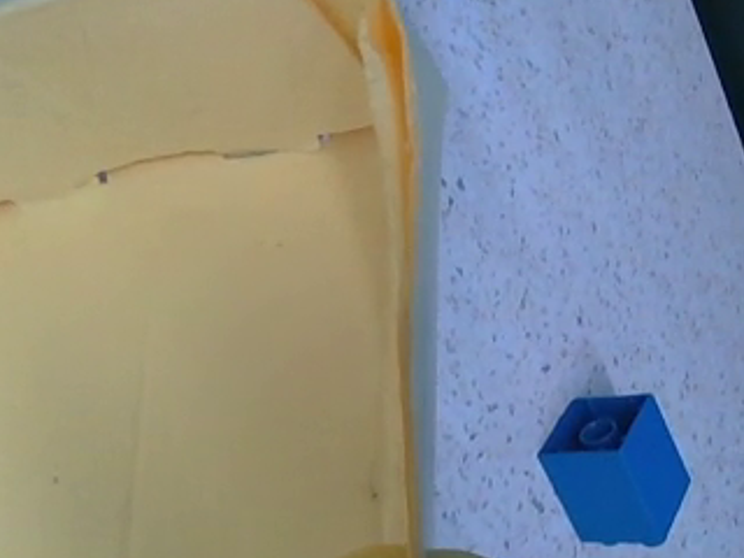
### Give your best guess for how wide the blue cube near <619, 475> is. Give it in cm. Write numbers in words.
four centimetres

